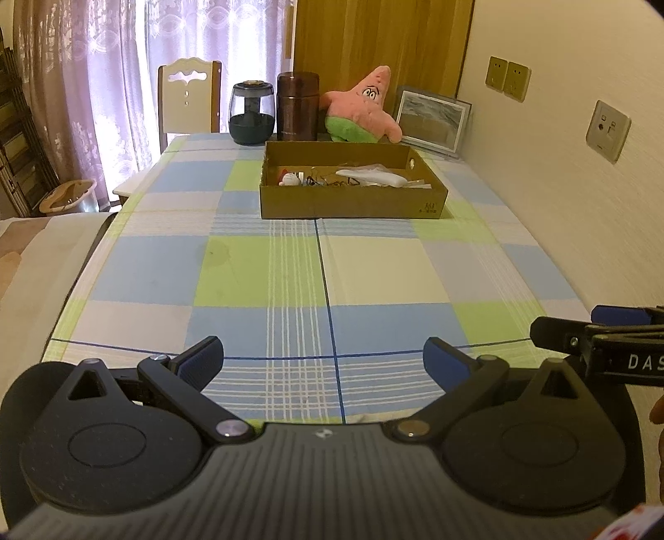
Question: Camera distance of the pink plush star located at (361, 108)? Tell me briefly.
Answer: That's 70.7 centimeters.

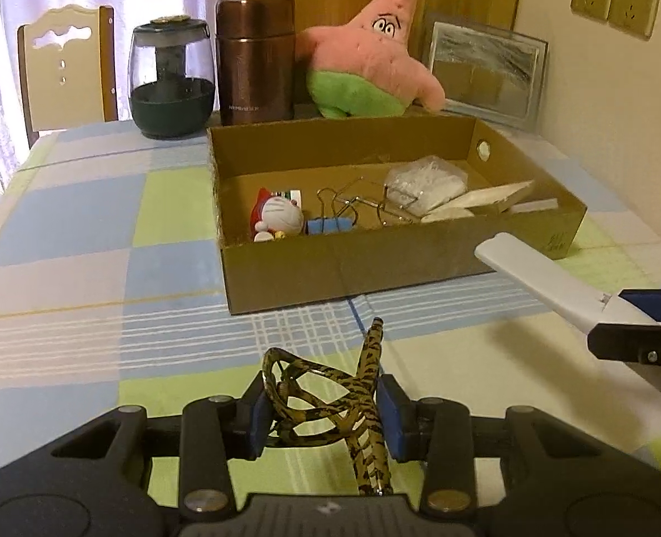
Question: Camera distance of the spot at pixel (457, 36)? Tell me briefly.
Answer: That's 59.6 centimeters.

